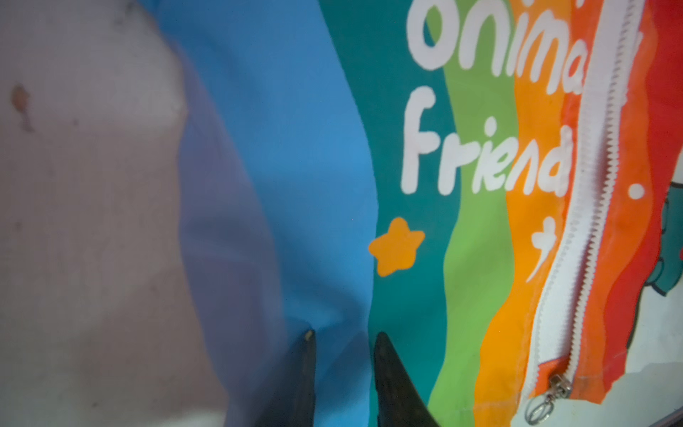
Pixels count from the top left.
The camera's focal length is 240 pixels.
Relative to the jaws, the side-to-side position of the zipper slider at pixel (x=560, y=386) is 0.149 m right.
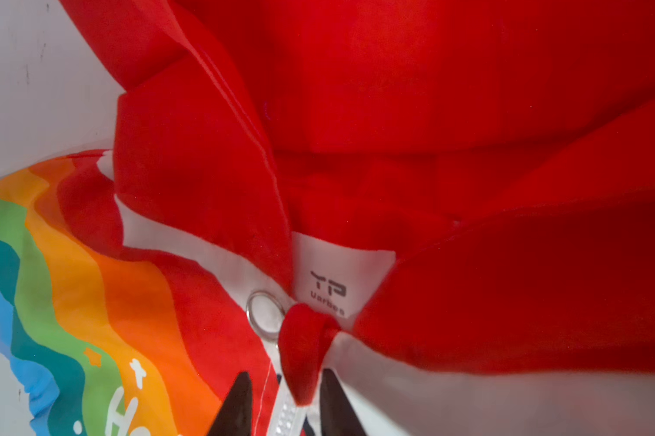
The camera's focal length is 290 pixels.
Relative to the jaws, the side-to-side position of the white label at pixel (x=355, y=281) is 0.025 m right.
